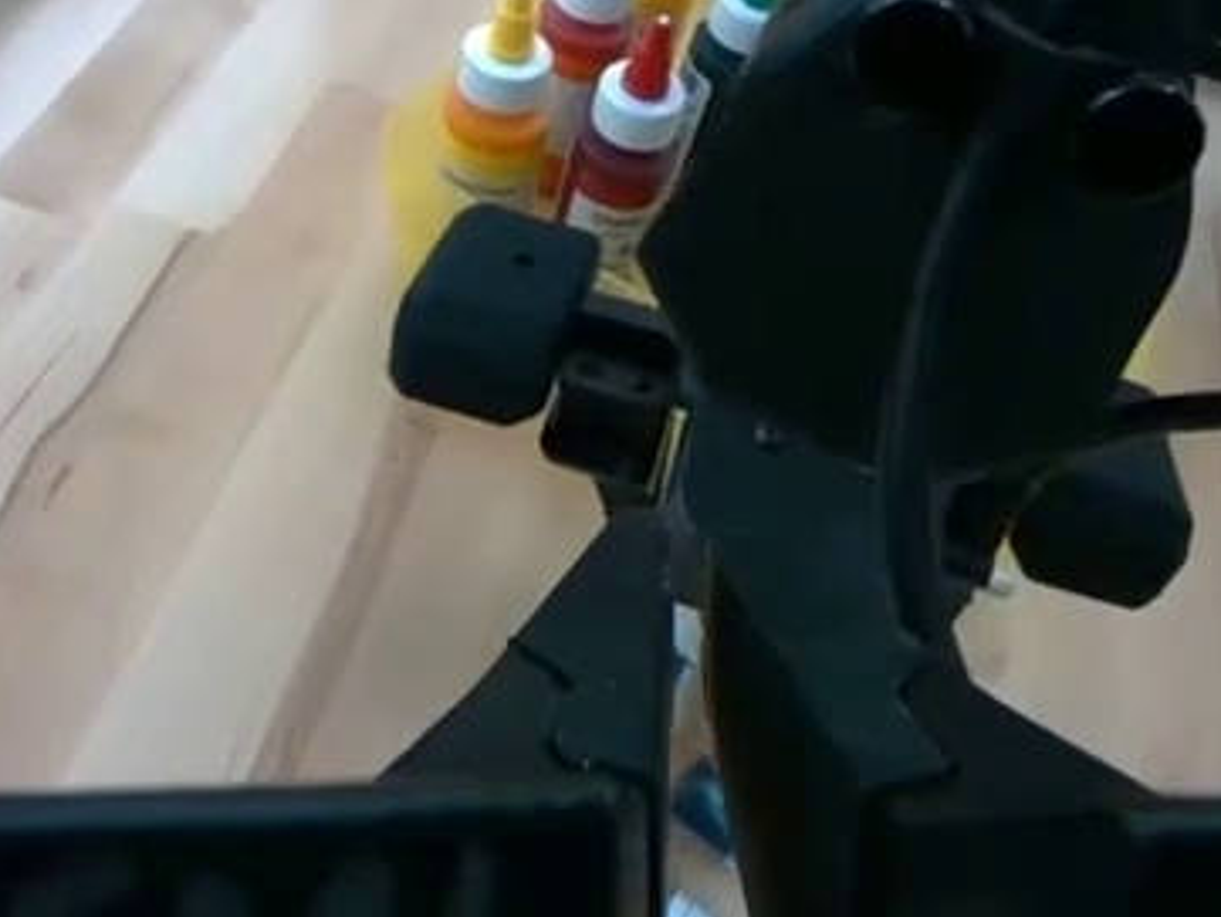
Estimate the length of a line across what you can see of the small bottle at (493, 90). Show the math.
Physical size ≈ 2.9 cm
Edge pixels: (456, 86), (550, 97)
Size in pixels = √((550 - 456)² + (97 - 86)²) = 95 px
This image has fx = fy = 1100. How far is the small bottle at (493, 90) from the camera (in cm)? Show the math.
Depth = focal length × physical size / size in pixels = 1100 × 2.9 / 95 = 33.6 cm
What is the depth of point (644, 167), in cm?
34.8
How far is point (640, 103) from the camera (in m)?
0.336
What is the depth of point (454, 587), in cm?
33.5
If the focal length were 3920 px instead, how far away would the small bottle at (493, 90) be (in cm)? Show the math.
Depth = focal length × physical size / size in pixels = 3920 × 2.9 / 95 = 119.7 cm
